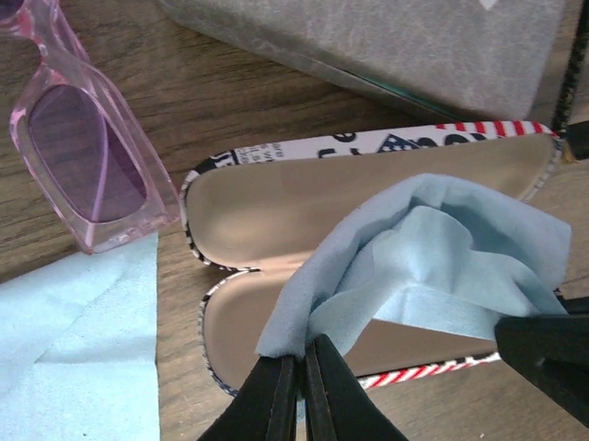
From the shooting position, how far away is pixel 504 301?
11.0 cm

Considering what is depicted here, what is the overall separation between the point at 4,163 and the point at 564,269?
0.214m

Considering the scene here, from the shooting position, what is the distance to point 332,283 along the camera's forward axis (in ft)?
0.301

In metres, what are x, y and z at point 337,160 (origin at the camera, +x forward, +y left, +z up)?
(0.129, -0.014, 0.023)

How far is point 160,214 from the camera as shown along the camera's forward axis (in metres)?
0.142

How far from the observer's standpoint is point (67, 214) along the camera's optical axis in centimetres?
13.8

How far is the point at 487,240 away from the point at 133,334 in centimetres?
15.3

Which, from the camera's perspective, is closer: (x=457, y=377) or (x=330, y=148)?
(x=330, y=148)

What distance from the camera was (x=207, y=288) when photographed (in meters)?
0.169

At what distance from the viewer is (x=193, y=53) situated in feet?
0.511

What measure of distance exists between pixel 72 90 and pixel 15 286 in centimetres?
8.5

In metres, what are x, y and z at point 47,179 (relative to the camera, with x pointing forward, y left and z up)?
(0.138, 0.097, 0.017)

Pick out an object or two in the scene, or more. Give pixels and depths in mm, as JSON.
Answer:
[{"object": "purple sunglasses", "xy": [87, 156], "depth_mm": 146}, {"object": "open striped case", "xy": [267, 211], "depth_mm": 142}, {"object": "blue cloth", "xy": [433, 266], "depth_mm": 108}]

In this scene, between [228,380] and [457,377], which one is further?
[457,377]

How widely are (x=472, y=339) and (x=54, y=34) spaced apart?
19.4 cm

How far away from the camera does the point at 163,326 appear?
0.167 metres

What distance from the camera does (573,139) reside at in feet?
0.493

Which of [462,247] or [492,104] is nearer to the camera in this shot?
[462,247]
